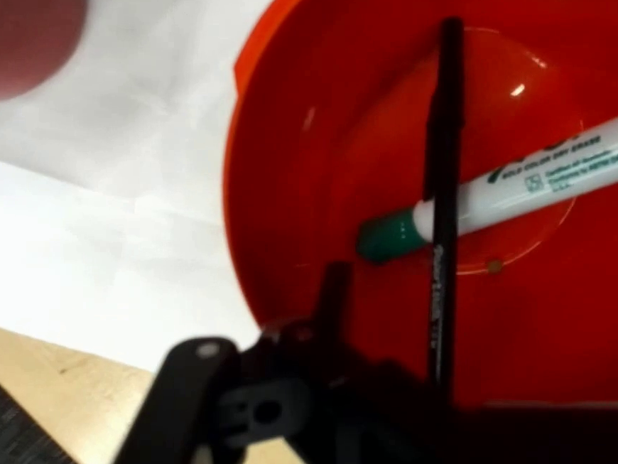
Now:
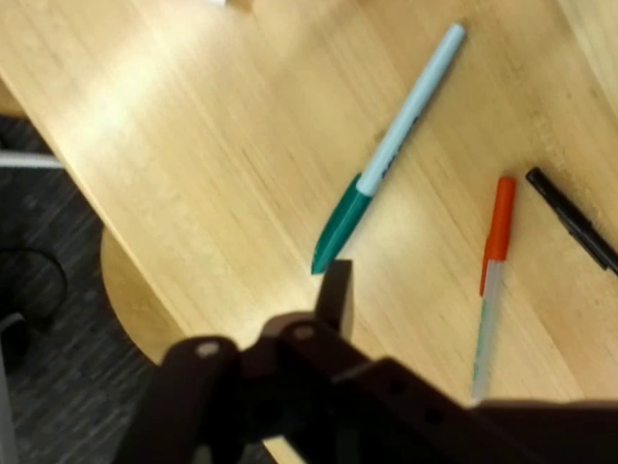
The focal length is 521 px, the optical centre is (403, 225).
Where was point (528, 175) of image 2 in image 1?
out of view
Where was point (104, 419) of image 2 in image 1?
out of view
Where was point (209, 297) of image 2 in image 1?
out of view
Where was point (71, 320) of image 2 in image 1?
out of view
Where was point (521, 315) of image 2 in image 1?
out of view
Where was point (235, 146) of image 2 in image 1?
out of view
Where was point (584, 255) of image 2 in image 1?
out of view
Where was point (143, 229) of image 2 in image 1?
out of view
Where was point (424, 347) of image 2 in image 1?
out of view
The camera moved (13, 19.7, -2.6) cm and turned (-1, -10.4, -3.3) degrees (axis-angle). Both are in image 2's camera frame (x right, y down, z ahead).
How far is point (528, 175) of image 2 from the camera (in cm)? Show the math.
In image 1: out of view, so can't triangulate
Estimated depth: about 25.6 cm
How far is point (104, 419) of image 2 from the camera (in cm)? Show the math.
In image 1: out of view, so can't triangulate
Estimated depth: about 151.1 cm
